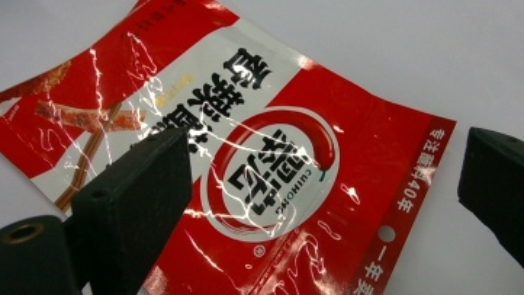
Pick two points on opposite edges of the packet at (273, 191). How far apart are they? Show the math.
Real size ≈ 19.6 cm
Edge pixels: (49, 71), (397, 258)
Size in the image = √((397 − 49)² + (258 − 71)²) = 395 px
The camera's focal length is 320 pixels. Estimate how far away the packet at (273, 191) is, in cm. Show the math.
Distance = focal length × real size ÷ size in the image = 320 × 19.6 ÷ 395 = 15.9 cm
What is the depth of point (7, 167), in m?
0.162
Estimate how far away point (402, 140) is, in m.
0.178
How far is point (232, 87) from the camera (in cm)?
19.2
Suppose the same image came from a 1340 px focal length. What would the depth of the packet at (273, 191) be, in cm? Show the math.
Distance = focal length × real size ÷ size in the image = 1340 × 19.6 ÷ 395 = 66.5 cm
